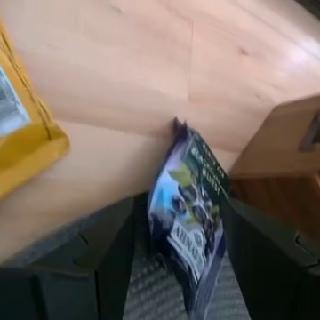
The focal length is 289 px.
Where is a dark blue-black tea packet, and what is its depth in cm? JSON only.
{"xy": [189, 190], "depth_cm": 13.0}
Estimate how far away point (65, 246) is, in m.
0.07
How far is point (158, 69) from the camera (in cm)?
14.3
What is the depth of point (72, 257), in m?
0.06
